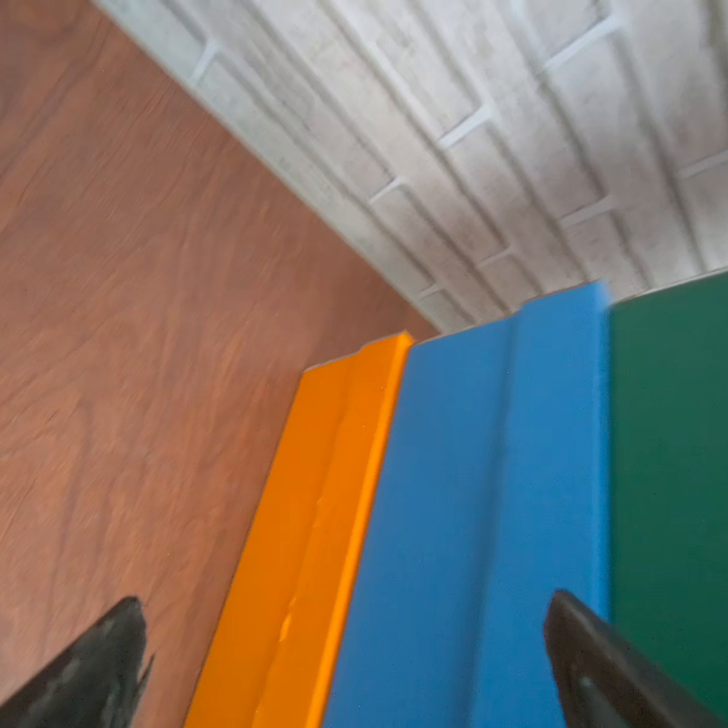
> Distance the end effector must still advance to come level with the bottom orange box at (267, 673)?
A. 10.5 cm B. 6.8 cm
B
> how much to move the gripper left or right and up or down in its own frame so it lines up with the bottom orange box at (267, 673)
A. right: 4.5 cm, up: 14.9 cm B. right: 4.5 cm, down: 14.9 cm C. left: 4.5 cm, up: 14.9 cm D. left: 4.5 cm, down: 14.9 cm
D
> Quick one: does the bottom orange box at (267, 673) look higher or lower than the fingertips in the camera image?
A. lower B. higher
A
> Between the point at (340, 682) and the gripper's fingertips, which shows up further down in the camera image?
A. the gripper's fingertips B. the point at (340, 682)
B
